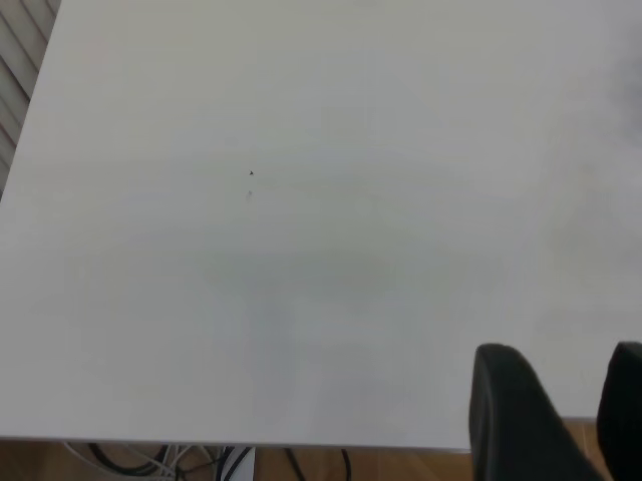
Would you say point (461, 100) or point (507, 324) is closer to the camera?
point (507, 324)

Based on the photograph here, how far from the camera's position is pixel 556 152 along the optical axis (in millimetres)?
557

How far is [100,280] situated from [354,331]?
215 mm

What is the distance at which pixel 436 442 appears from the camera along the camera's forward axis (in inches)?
17.88

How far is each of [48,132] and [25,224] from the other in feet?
0.318

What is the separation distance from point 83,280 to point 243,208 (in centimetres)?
14.5

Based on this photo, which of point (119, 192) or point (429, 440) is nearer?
point (429, 440)

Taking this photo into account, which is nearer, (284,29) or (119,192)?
(119,192)

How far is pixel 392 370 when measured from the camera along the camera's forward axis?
18.76 inches

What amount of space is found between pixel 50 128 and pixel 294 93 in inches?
9.08

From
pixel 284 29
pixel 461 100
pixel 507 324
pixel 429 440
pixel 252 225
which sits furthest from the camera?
pixel 284 29

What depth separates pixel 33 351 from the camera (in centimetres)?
49.0

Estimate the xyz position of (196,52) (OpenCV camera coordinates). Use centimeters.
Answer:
(-13.1, -19.5, 61.6)

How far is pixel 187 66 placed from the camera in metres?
0.609

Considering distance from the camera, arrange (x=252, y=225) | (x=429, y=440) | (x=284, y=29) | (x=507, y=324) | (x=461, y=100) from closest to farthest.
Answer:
(x=429, y=440), (x=507, y=324), (x=252, y=225), (x=461, y=100), (x=284, y=29)

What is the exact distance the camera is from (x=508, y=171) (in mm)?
550

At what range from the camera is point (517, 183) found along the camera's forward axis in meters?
0.544

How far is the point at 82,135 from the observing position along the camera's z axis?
57.7 centimetres

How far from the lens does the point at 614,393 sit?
4.83 inches

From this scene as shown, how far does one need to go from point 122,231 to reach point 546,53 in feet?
1.424

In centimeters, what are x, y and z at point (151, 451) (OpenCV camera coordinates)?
(-40.1, 46.6, 141.2)

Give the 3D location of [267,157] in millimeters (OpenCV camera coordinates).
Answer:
(-55, -83, 562)

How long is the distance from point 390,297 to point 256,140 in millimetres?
195
